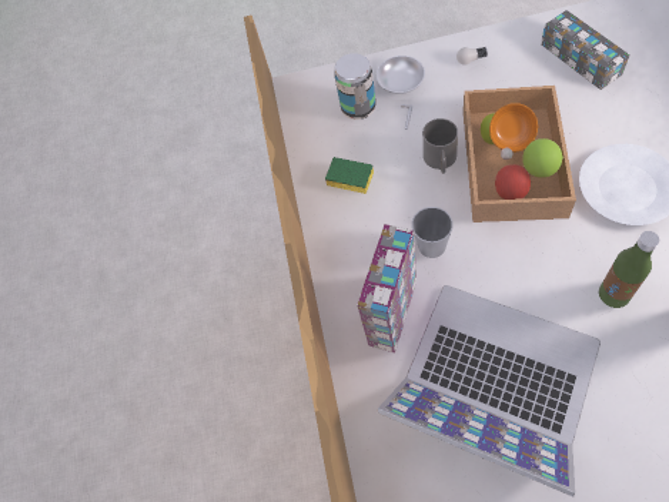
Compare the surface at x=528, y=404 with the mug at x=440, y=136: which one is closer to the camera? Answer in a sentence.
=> The nearer to the camera, of the surface at x=528, y=404 and the mug at x=440, y=136, is the surface at x=528, y=404.
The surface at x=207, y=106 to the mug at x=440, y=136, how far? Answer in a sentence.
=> The real-world distance between the surface at x=207, y=106 and the mug at x=440, y=136 is approximately 5.2 feet.
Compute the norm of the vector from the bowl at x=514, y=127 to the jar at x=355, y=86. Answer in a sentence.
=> The direct distance between the bowl at x=514, y=127 and the jar at x=355, y=86 works out to 1.2 feet.
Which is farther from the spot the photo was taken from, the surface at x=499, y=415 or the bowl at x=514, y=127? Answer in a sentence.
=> Measured from the camera, the farther of the surface at x=499, y=415 and the bowl at x=514, y=127 is the bowl at x=514, y=127.
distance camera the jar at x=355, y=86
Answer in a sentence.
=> From the viewpoint of this photo, the jar at x=355, y=86 is 4.6 feet away.
